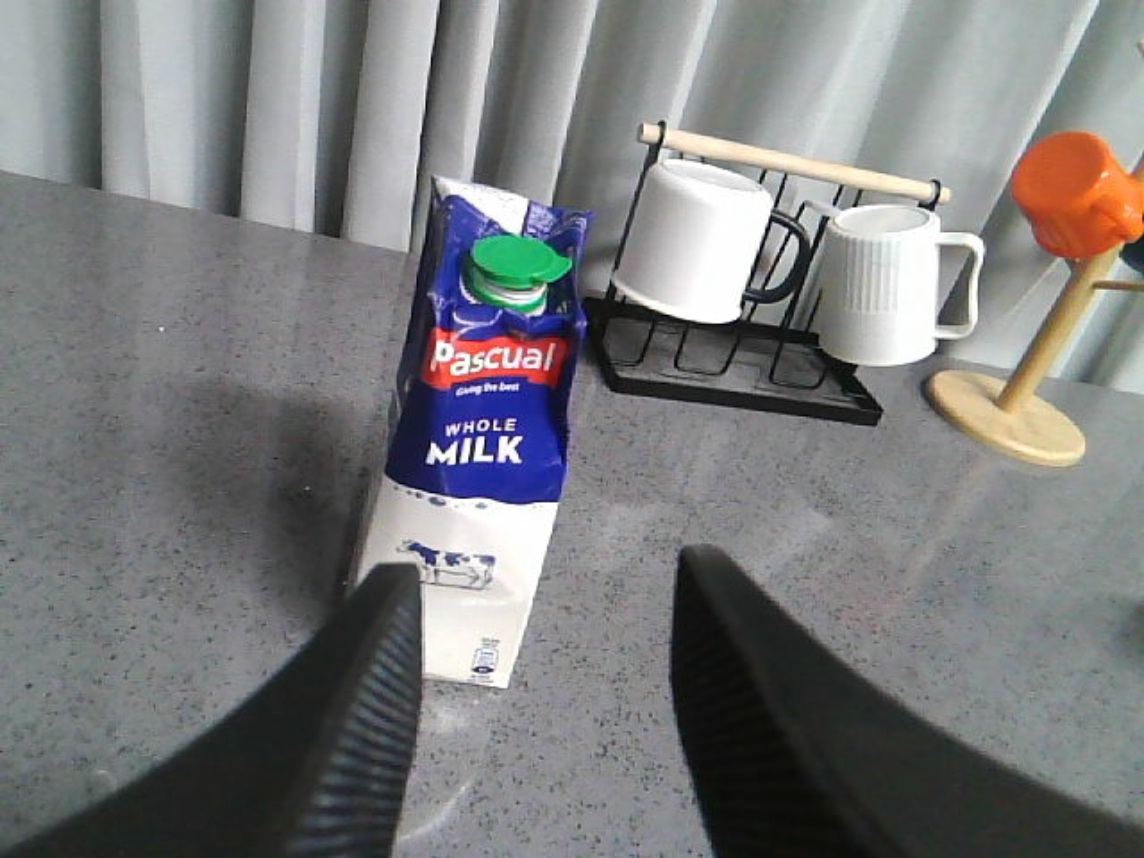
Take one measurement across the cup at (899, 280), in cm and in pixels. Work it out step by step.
Physical span ≈ 11.6 cm
Edges: (890, 364), (908, 206)
Span in pixels = √((908 - 890)² + (364 - 206)²) = 159 px
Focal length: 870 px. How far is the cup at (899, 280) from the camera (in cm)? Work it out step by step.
Depth = focal length · physical span / span in pixels = 870 · 11.6 / 159 = 63.5 cm
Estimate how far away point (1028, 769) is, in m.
0.426
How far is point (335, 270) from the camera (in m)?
0.690
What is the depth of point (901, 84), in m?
0.744
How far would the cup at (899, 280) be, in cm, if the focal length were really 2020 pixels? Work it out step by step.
Depth = focal length · physical span / span in pixels = 2020 · 11.6 / 159 = 147.4 cm
